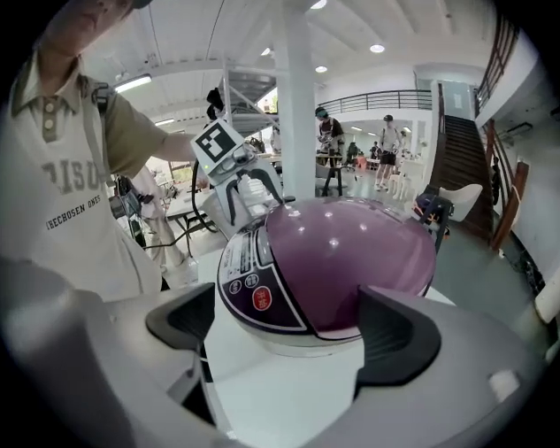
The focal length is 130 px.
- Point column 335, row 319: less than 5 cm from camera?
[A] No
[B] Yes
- A
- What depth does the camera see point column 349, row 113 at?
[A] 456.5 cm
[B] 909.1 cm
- A
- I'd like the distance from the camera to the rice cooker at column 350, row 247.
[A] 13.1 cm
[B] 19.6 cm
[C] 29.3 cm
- A
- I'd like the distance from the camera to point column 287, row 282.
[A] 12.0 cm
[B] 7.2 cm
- A
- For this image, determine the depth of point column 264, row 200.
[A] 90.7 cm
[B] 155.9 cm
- B
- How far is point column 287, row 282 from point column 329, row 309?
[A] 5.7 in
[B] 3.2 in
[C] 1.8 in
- C
